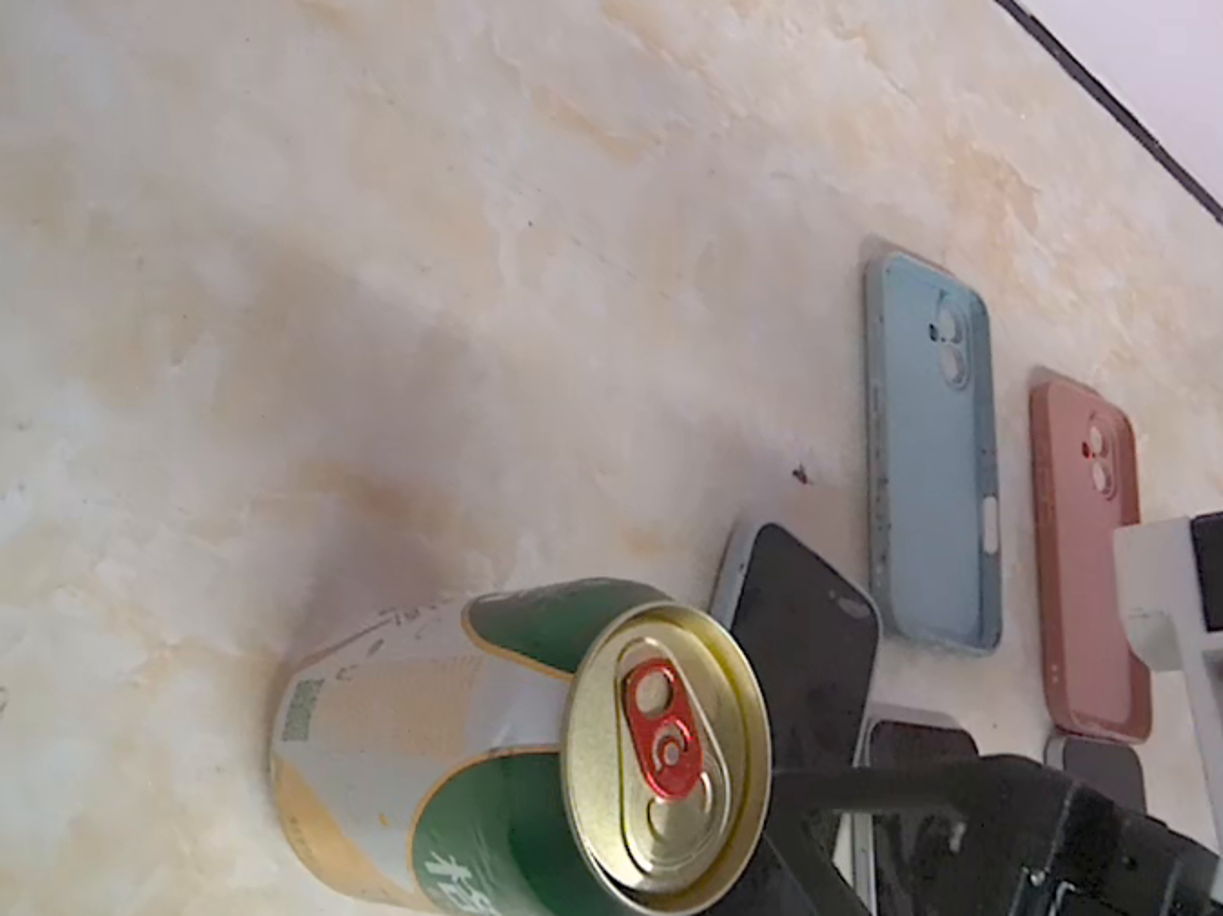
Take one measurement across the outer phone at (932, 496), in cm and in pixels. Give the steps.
Real size ≈ 15.1 cm
Endpoints: (928, 265), (936, 642)
Size in the image = √((936 - 928)² + (642 - 265)²) = 377 px
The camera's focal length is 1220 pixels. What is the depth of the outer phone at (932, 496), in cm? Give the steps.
Distance from the camera = focal length × real size / size in the image = 1220 × 15.1 / 377 = 48.9 cm
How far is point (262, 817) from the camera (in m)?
0.295
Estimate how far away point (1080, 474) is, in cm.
58.2
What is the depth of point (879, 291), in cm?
50.2
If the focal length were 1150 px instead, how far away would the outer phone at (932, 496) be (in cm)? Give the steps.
Distance from the camera = focal length × real size / size in the image = 1150 × 15.1 / 377 = 46.1 cm
